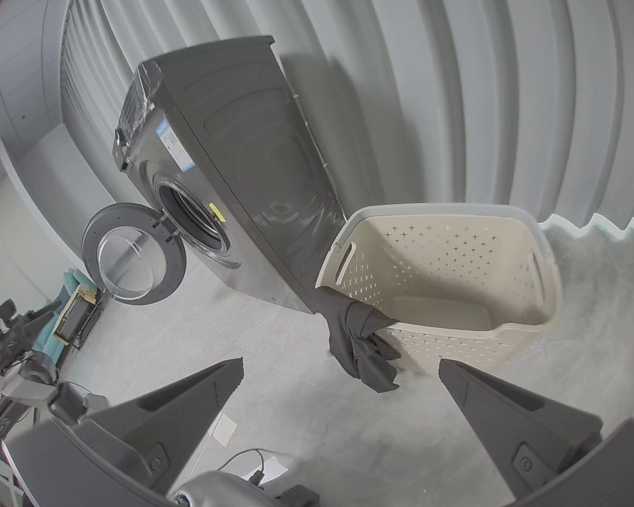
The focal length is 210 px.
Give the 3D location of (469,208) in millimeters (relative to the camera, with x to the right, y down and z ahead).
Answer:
(302, -93, 351)

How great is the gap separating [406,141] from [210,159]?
67.0cm

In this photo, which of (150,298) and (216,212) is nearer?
(216,212)

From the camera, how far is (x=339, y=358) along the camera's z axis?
42.6 centimetres

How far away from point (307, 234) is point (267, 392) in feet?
1.781

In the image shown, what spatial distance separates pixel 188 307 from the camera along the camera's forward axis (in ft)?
3.817

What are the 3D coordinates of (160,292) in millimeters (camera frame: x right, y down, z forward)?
(-695, 169, 807)

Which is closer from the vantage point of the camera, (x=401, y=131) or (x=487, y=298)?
(x=487, y=298)

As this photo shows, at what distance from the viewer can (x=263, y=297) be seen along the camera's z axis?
2.817 feet

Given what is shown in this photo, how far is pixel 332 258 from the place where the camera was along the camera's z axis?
1.364 feet

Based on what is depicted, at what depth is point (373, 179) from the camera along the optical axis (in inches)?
32.16

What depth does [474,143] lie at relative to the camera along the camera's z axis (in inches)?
21.31

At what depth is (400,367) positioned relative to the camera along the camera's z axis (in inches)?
19.53

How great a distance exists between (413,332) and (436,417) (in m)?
0.321

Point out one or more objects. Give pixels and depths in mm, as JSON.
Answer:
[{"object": "garment", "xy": [356, 338], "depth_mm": 311}]

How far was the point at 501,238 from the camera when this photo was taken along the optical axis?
339 millimetres

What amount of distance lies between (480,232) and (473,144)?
41.9cm

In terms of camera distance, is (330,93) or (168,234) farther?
(168,234)
